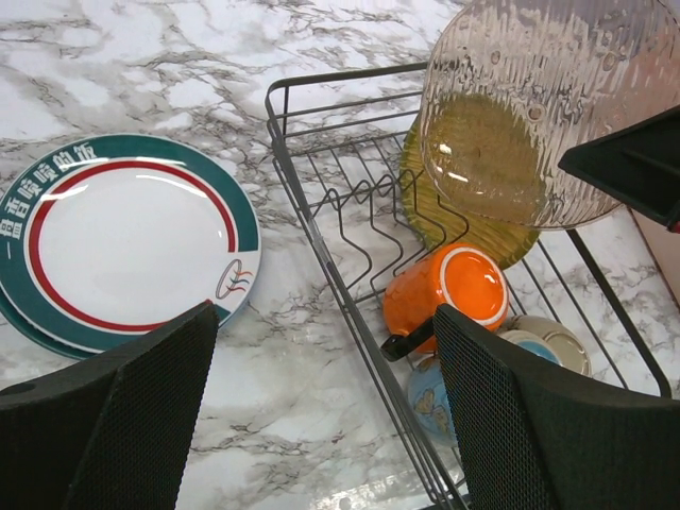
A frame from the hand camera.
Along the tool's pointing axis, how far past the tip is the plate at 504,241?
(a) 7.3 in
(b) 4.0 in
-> a
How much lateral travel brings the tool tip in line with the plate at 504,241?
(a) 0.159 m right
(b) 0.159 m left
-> a
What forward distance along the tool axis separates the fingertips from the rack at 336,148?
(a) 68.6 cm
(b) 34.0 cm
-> b
